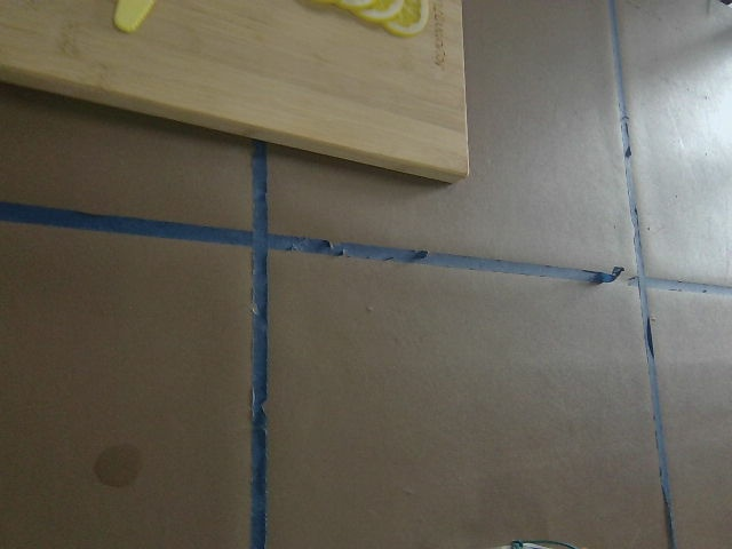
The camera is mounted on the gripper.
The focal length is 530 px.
The range from the camera to the surface at x=159, y=271 is 31.0 cm.
Seen from the camera, the surface at x=491, y=286 lies further off than the surface at x=72, y=474 by about 15.8 cm.
From the look of it, the surface at x=363, y=345 is 36.7 cm from the camera.
From the camera's viewpoint, the farther of the surface at x=626, y=368 and the surface at x=211, y=241 is the surface at x=626, y=368.
The camera sees the surface at x=372, y=384 at a depth of 36.6 cm.
Between the surface at x=372, y=384 and the surface at x=363, y=345, the distance is 2.7 cm.
